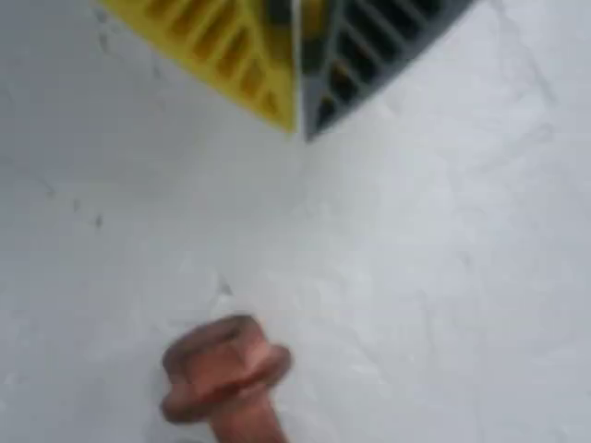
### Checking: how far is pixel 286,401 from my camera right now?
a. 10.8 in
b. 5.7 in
b

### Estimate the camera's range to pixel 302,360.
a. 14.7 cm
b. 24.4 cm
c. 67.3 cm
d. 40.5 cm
a

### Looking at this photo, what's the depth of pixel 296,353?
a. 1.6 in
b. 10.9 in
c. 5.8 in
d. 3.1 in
c

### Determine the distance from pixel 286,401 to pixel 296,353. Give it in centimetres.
1.6 cm

